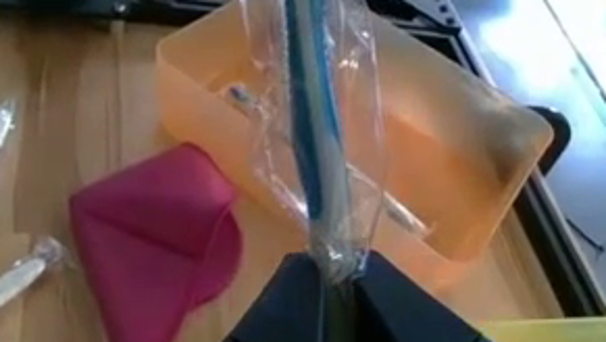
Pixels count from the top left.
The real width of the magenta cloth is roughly 3.9 inches.
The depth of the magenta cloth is 16.2 inches.
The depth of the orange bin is 22.0 inches.
